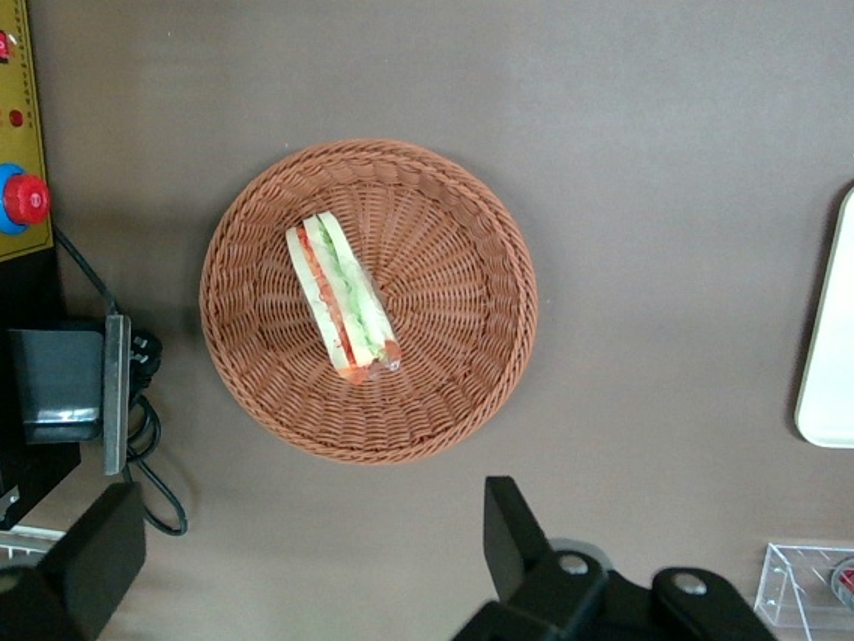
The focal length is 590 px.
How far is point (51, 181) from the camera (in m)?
0.544
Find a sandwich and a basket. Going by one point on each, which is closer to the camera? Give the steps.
Sandwich: at (342, 297), depth ≈ 46.2 cm
Basket: at (460, 258), depth ≈ 53.0 cm
Depths: 46.2 < 53.0
Answer: sandwich
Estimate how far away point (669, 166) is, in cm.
51.8
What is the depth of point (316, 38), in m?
0.504
